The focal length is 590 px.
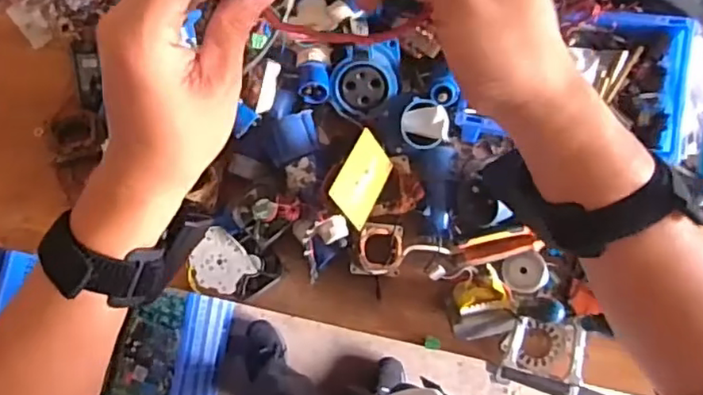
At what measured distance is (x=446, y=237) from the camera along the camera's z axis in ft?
2.85

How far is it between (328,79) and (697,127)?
0.57 meters

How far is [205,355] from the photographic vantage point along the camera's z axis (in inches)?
53.70

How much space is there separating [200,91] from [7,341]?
163 millimetres

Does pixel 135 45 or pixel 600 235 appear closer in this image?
pixel 135 45

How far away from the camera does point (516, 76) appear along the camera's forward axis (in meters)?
0.27

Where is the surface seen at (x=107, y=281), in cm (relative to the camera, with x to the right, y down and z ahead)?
(-12.6, 4.4, 30.5)

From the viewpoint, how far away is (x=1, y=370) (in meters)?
0.30

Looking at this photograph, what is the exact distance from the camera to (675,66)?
86.6 centimetres

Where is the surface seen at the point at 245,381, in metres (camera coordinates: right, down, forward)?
(-0.271, 0.473, 1.514)

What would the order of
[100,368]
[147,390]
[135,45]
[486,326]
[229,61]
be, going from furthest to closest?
[147,390] → [486,326] → [100,368] → [229,61] → [135,45]

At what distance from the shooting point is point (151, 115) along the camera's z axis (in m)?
0.28

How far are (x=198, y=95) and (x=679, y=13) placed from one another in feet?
2.81

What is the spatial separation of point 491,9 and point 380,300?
0.67 metres

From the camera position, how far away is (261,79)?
832mm

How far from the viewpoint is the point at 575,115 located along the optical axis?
27.4cm

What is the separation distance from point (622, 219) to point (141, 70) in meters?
0.25

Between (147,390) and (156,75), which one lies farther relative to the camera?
(147,390)

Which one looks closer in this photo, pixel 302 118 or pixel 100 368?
pixel 100 368

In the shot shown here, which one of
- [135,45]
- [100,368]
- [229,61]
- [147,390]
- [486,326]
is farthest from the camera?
[147,390]

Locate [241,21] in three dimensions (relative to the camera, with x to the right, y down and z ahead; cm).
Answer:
(-5.3, -8.6, 28.7)

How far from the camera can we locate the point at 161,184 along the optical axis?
11.61 inches

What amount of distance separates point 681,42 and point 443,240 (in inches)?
17.75
